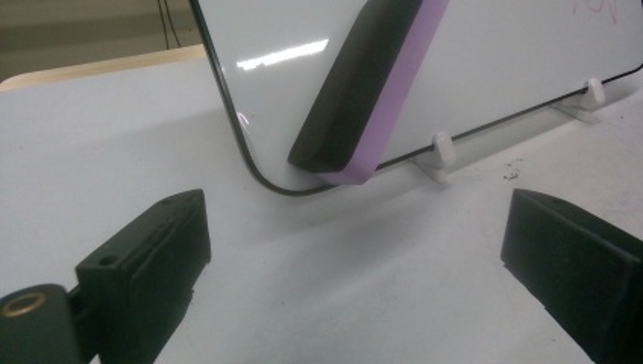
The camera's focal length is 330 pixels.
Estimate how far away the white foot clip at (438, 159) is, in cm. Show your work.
Real size ≈ 2.8 cm
Endpoints: (426, 174), (452, 144)
Size in pixels = sqrt((452 - 426)^2 + (174 - 144)^2) = 40 px
Depth = focal length * real size / size in pixels = 330 * 2.8 / 40 = 23.1 cm
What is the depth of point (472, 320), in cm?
16.3
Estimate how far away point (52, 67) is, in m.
1.105
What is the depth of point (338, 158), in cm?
14.9
